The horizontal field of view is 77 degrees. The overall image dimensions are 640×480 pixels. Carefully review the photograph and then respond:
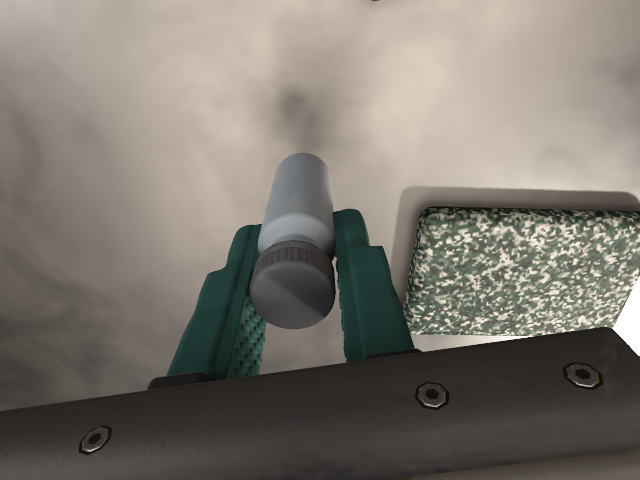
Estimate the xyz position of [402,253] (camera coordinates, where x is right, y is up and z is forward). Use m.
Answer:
(0.051, -0.008, 0.249)

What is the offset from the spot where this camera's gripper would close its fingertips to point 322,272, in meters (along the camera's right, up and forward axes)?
(0.007, -0.009, -0.046)

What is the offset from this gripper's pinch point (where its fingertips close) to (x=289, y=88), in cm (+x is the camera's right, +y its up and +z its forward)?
(-0.9, 7.6, 4.8)

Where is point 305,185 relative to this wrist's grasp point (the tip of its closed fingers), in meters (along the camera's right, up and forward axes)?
(0.001, 0.020, -0.005)

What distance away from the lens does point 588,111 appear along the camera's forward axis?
0.21 metres

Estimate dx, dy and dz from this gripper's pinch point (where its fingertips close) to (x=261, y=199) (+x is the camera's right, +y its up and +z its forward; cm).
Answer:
(-2.7, 2.3, 7.7)

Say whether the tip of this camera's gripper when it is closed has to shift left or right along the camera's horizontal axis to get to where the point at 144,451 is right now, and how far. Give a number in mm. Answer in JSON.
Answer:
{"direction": "left", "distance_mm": 18}

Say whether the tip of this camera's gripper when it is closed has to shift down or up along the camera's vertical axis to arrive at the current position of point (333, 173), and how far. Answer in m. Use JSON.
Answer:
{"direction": "up", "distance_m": 0.037}

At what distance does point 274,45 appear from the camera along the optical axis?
0.19 meters

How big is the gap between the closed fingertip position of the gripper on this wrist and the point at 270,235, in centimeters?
2.8

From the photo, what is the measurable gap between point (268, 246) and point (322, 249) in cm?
1.7

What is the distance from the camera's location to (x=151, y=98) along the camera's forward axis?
20.2 centimetres

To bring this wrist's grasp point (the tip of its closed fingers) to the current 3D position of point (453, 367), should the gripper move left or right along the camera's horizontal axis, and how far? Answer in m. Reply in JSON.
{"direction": "right", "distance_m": 0.027}

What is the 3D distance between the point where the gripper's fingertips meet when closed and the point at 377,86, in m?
0.10

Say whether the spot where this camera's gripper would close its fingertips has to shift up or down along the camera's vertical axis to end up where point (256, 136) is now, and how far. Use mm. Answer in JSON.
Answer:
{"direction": "up", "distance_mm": 55}

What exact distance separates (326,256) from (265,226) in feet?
0.08

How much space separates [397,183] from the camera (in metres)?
0.23

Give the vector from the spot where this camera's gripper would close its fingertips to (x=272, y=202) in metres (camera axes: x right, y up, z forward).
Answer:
(-0.010, 0.013, -0.010)

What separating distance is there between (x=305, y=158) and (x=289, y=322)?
83 millimetres

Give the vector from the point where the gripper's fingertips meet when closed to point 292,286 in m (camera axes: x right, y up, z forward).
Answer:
(-0.001, -0.012, -0.044)
